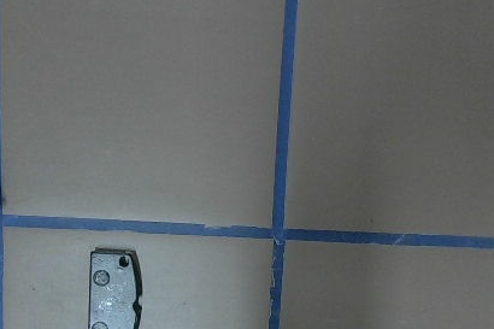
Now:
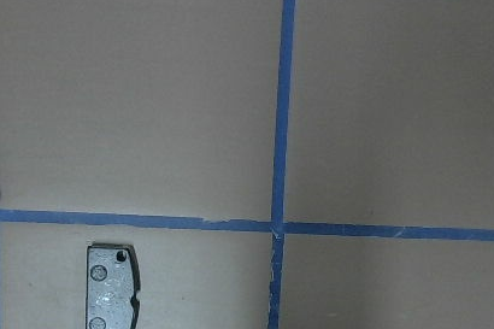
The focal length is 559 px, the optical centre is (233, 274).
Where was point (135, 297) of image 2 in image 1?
[137, 302]
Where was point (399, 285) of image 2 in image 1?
[398, 291]
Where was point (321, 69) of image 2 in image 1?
[322, 78]
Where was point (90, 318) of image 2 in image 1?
[93, 323]
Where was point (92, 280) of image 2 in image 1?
[95, 284]
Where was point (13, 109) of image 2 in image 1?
[19, 115]
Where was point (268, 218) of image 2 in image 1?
[269, 225]
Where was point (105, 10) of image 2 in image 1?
[110, 19]
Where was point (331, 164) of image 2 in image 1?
[332, 172]
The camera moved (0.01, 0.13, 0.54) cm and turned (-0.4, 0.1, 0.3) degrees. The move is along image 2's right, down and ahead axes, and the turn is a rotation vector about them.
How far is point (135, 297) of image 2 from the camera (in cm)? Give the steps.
Same point in image 1: (137, 302)
Lens distortion: small
With the camera's turn undone = (137, 302) rotated by (0.4, -0.1, -0.3) degrees = (136, 299)
Shift in y = 299 - 297 = 2 px, too small to triangulate
Depth by eye ≈ 47.6 cm
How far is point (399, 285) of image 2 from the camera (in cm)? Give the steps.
Same point in image 1: (398, 291)
Lens distortion: small
With the camera's turn undone = (398, 291) rotated by (0.4, -0.1, -0.3) degrees = (397, 286)
Shift in x = 397 - 399 = -2 px, too small to triangulate
Depth by eye ≈ 48.3 cm
